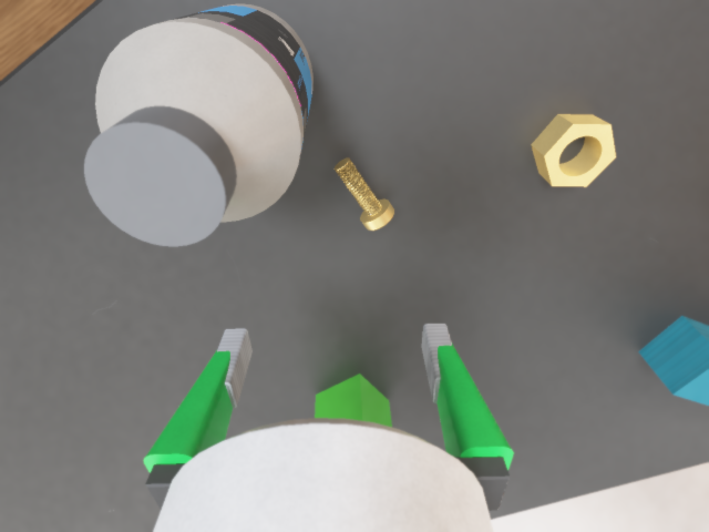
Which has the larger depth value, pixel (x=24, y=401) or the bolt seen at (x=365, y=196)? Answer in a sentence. Of the two, pixel (x=24, y=401) and the bolt seen at (x=365, y=196), the farther is pixel (x=24, y=401).
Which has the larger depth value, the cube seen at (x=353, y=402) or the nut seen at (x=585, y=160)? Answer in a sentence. Of the two, the cube seen at (x=353, y=402) and the nut seen at (x=585, y=160), the farther is the cube.
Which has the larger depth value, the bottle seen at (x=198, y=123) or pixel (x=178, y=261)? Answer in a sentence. Of the two, the bottle seen at (x=198, y=123) and pixel (x=178, y=261), the farther is pixel (x=178, y=261).
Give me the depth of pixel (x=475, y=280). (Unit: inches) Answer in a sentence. The z-distance from the camera to pixel (x=475, y=280) is 10.5in.
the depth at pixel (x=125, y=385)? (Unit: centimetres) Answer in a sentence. Seen from the camera, pixel (x=125, y=385) lies at a depth of 31.5cm.
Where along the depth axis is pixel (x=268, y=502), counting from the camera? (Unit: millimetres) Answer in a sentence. The camera sees pixel (x=268, y=502) at a depth of 67mm.
